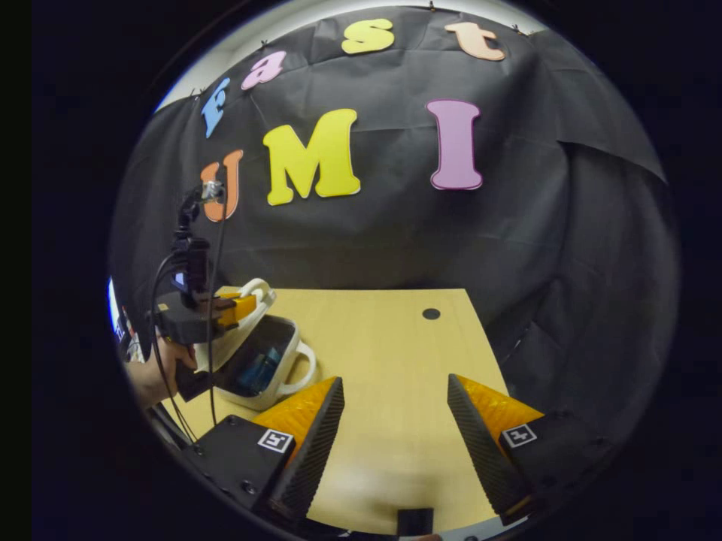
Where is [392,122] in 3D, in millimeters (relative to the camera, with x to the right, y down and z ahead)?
(78, -540, 610)

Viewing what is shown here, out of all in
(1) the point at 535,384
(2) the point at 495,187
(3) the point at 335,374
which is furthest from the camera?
(1) the point at 535,384

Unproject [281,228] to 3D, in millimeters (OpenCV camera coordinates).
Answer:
(-309, -180, 858)

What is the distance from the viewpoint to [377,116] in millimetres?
607

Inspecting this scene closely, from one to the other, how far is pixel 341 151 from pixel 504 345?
124.0 centimetres

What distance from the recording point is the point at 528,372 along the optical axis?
0.891m

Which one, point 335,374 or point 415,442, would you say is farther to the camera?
point 335,374

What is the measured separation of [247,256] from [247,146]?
540 millimetres

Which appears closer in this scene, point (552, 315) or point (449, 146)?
point (449, 146)

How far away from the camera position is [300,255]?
894 mm

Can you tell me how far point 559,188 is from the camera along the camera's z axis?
0.599m

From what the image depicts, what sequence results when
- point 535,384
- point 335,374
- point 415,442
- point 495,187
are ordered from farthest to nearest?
point 535,384
point 495,187
point 335,374
point 415,442

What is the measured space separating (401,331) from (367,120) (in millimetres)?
775

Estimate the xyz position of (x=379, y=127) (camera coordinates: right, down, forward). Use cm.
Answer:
(3.9, -52.5, 62.6)

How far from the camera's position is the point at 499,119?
53.1cm

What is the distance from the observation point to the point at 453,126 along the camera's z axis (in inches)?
22.51

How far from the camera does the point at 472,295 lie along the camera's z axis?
34.13 inches

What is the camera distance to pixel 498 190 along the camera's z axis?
658 millimetres

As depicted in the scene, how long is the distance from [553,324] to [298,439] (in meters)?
1.142

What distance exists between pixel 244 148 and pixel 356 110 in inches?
19.18

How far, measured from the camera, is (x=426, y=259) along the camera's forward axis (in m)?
0.819

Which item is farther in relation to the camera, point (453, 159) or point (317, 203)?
point (317, 203)

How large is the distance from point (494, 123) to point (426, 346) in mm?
848
